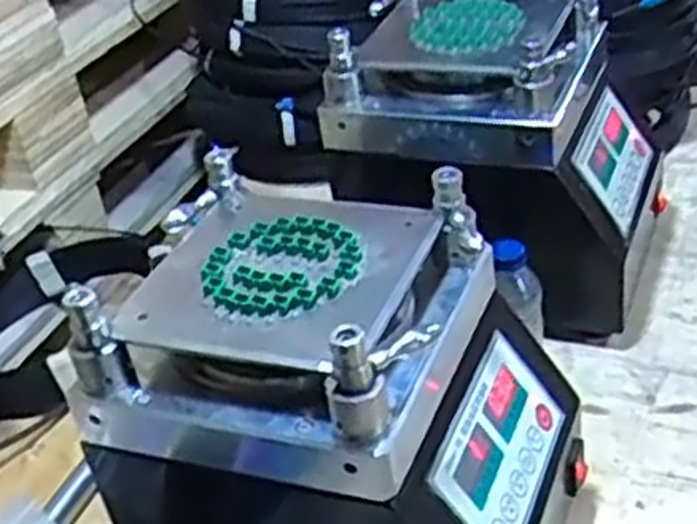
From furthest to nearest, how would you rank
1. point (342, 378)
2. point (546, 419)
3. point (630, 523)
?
point (630, 523) > point (546, 419) > point (342, 378)

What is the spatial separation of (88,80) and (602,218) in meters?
0.75

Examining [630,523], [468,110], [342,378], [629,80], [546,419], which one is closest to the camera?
[342,378]

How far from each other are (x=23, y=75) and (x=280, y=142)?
0.30 metres

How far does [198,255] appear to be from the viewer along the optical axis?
694 mm

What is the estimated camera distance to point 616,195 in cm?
95.1

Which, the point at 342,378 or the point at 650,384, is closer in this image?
the point at 342,378

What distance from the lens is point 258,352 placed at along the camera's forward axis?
23.24 inches

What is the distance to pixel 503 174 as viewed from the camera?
0.88 metres

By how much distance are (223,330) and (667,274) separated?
0.59 m

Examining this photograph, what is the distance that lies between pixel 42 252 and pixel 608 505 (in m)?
0.72

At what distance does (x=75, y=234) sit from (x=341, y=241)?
0.63m

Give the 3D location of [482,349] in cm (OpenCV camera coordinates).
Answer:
(9.5, 6.2, 71.0)

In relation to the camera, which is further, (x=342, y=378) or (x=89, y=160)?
(x=89, y=160)

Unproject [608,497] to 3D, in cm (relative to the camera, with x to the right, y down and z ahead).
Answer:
(21.3, 19.3, 81.9)

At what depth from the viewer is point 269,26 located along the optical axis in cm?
123.9

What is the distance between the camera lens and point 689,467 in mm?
829

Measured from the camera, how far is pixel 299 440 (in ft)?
1.92

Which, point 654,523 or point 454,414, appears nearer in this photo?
point 454,414

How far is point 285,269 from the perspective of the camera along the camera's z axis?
66.1 cm

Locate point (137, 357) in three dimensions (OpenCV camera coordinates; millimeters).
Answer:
(-135, 61, 655)

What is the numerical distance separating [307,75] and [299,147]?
8.6cm

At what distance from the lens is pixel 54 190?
3.955ft
